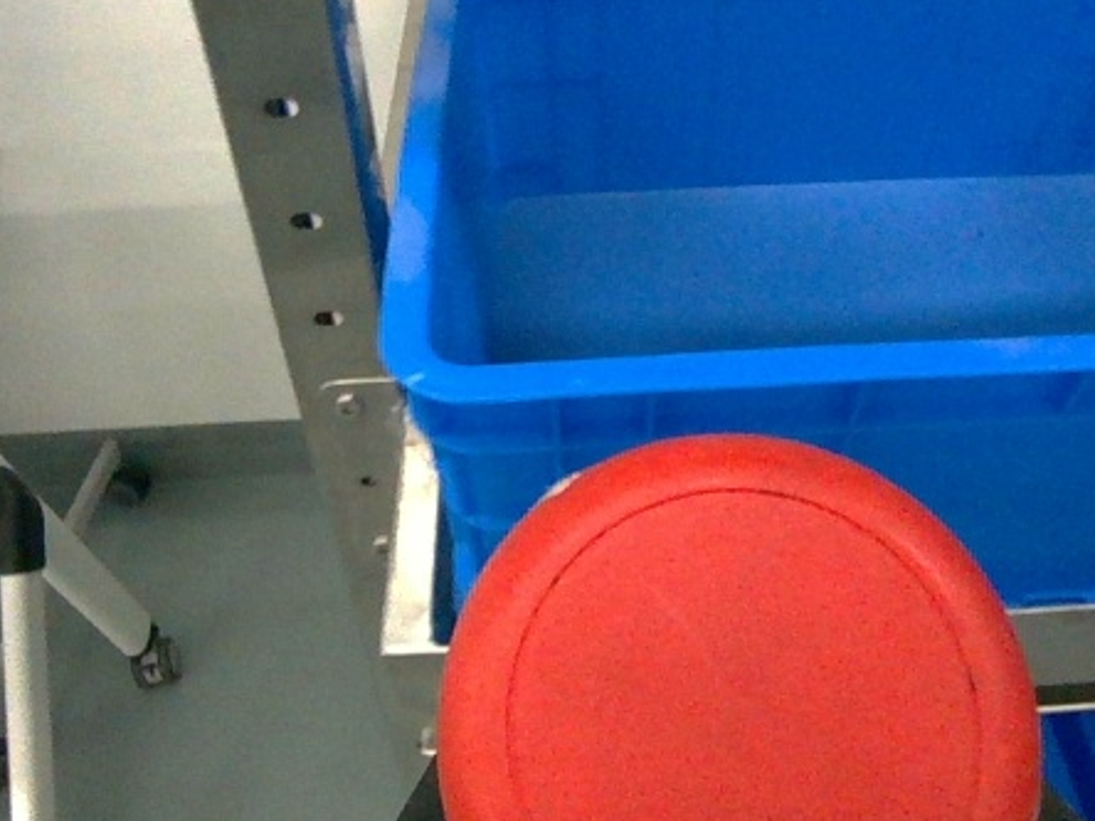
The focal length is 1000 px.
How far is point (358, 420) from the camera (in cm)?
48.3
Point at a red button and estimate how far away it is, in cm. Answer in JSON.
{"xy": [738, 711], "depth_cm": 6.3}
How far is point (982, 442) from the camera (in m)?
0.310
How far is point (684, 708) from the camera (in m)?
0.063
